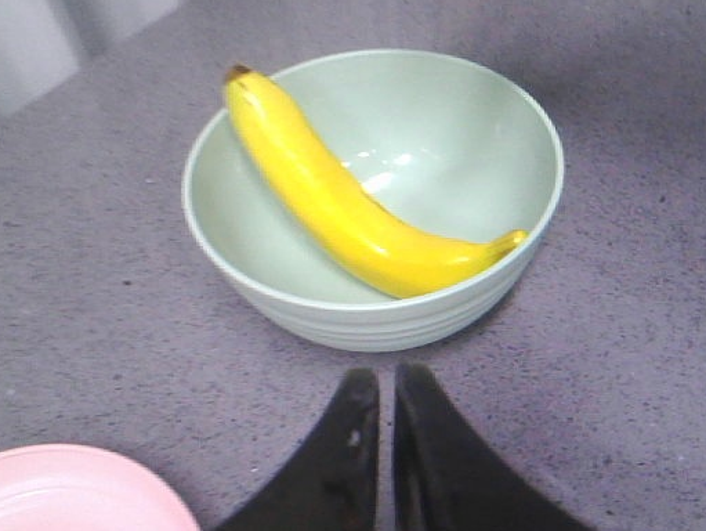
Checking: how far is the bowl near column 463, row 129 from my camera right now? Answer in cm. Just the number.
41.1
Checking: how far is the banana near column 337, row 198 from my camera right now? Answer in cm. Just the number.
36.2
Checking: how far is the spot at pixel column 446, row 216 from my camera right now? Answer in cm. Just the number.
42.6
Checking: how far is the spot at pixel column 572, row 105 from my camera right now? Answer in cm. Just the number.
51.1
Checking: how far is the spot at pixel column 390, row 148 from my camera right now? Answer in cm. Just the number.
44.2
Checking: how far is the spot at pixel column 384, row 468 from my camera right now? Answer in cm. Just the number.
10.6
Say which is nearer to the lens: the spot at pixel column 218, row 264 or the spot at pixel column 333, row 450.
spot at pixel column 333, row 450
